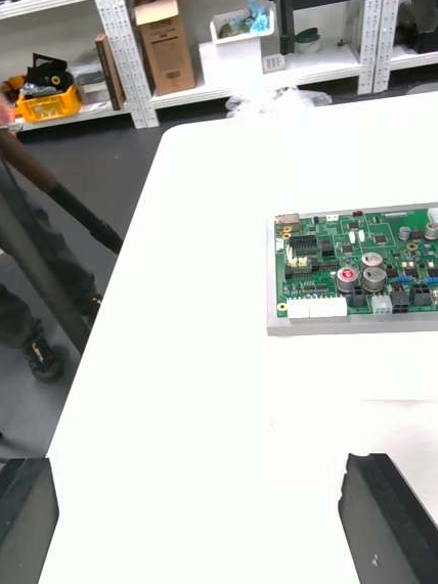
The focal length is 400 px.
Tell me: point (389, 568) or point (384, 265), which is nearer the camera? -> Should be point (389, 568).
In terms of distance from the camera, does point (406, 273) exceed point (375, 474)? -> Yes
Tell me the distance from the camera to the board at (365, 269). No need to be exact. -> I'd say 15 inches.
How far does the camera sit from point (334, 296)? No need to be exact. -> Around 15 inches.
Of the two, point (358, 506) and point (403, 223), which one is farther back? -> Point (403, 223) sits farther back.
